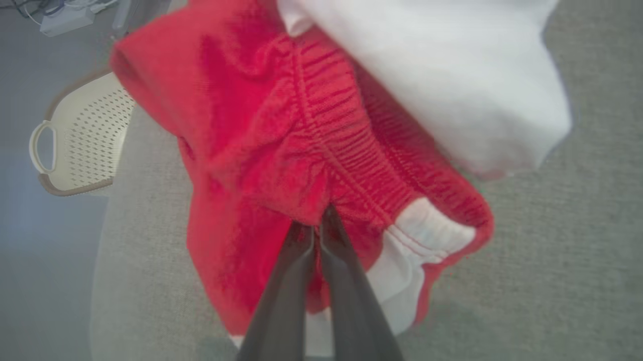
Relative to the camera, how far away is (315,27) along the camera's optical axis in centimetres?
7.2

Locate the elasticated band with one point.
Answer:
[346, 145]

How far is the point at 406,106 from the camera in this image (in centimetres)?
7.1

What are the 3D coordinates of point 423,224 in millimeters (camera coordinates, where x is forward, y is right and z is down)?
(81, 34, 11)

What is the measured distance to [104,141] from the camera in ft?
1.92

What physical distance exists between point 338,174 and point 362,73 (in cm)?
3.3

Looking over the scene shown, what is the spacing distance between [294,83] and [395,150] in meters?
0.04

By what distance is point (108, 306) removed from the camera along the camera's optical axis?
15.1 centimetres

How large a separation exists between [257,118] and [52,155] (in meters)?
0.66

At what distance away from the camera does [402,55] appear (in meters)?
0.06

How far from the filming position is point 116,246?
0.511ft

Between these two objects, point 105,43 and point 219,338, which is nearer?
point 219,338

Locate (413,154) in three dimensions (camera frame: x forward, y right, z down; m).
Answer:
(0.086, 0.033, -0.013)

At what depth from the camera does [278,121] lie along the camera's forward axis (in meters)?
0.08

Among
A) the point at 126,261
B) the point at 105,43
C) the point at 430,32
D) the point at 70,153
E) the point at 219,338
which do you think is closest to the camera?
the point at 430,32

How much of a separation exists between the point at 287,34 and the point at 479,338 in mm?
138

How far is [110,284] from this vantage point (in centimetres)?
15.3

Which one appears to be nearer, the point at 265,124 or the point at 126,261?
the point at 265,124
